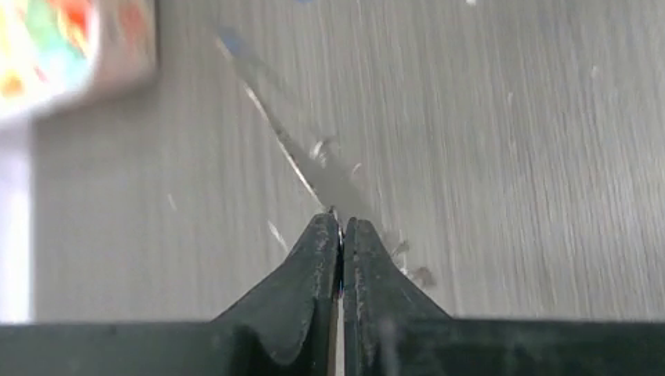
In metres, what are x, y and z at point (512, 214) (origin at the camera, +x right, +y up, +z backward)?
(0.121, -0.018, -0.400)

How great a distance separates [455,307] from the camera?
1.367 ft

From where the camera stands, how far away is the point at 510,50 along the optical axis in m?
0.406

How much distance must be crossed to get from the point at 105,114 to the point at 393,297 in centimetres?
58.3

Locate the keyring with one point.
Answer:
(273, 109)

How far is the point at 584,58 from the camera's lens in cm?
38.2

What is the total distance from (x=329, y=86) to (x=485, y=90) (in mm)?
129

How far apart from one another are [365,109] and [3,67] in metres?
0.393

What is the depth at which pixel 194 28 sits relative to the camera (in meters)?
0.560

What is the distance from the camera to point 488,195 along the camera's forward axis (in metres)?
0.409

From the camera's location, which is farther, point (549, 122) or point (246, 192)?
point (246, 192)

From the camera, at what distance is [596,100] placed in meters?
0.376

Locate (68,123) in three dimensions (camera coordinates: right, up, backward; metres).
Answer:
(-0.284, 0.070, -0.646)

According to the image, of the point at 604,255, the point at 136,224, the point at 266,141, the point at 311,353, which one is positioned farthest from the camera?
the point at 136,224

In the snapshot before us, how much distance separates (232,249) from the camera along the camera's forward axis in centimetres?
52.1

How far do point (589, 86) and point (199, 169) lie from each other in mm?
336

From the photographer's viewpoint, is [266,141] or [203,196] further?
[203,196]

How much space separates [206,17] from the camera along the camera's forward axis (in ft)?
1.815
